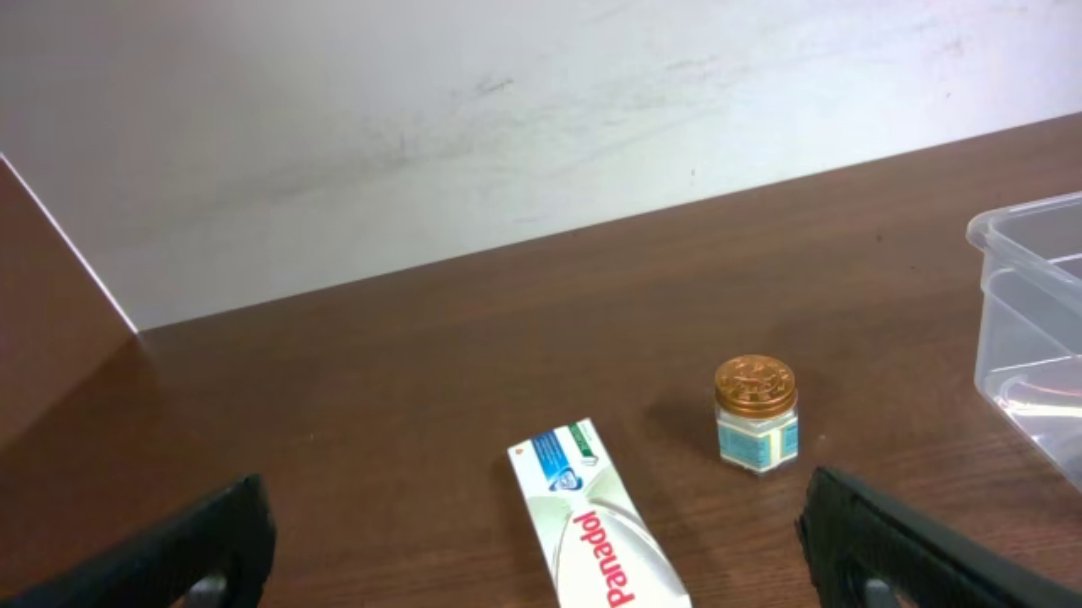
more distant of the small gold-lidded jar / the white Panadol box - The small gold-lidded jar
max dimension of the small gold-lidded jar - 6.1 centimeters
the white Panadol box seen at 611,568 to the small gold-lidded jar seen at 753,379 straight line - 11.6 centimeters
